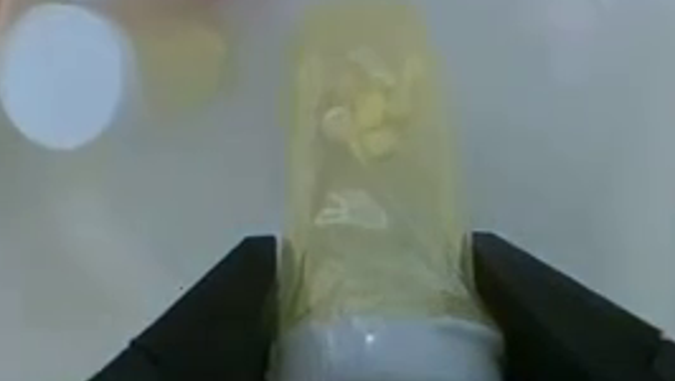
Operator: Taking 2.7 inches as the threshold, is the yellow-green medicine bottle at (374, 191) beyond it from the camera? Format: JSON
Robot: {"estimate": true}
Operator: Estimate depth: the spot at pixel (653, 201). Answer in inches. Format: JSON
Robot: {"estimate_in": 7.6}
Operator: Give the 3D distance separating the spot at pixel (653, 201) and the spot at pixel (361, 102). Answer in inches. Format: JSON
Robot: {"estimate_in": 4.1}
Operator: How much distance separates the camera from the spot at pixel (361, 102)? Answer in inches. Format: JSON
Robot: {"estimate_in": 4.6}
Operator: Depth estimate for the spot at pixel (216, 191), please. Answer in inches. Format: JSON
Robot: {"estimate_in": 8.3}
